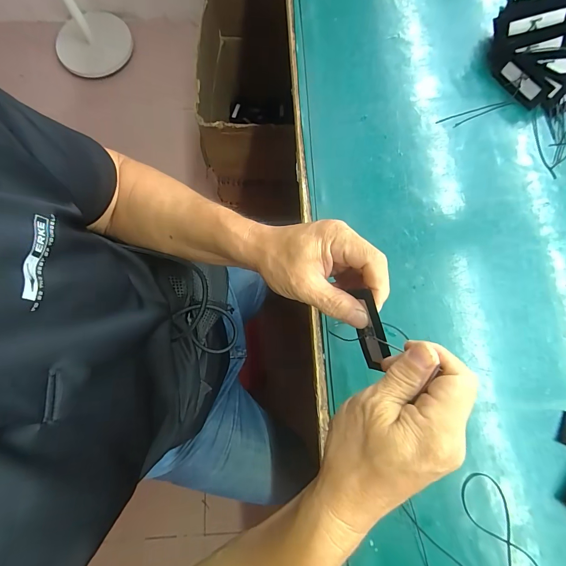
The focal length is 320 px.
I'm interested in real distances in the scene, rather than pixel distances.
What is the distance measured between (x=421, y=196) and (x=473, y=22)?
28.3cm

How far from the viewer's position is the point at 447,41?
44.7 centimetres

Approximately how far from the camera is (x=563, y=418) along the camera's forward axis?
346 mm

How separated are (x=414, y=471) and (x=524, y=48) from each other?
51.0 centimetres

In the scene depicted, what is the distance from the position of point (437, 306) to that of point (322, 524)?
258 mm

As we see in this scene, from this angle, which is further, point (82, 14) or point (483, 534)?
point (82, 14)

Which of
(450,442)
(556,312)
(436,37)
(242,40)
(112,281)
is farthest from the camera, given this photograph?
(242,40)

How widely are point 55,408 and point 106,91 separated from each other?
1.550 meters

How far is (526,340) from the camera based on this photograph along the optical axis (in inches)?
14.30

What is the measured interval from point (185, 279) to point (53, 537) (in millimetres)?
256

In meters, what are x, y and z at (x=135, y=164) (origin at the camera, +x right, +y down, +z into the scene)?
(-0.160, -0.128, 0.351)

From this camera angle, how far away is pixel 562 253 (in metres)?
0.385

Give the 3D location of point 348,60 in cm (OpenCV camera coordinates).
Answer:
(8.8, -29.6, 43.1)

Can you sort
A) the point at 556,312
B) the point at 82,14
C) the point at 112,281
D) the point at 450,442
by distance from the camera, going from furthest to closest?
the point at 82,14, the point at 556,312, the point at 112,281, the point at 450,442

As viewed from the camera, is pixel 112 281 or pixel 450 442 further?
pixel 112 281

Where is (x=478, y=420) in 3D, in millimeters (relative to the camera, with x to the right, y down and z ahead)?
(207, 146, 345)

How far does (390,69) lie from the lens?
432mm

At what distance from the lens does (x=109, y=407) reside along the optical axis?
0.876ft

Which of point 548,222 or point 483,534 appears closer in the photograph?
point 483,534

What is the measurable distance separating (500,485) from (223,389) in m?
0.388

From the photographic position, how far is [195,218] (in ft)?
1.019

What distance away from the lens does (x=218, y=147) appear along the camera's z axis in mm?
798

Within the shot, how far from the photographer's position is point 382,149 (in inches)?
15.94
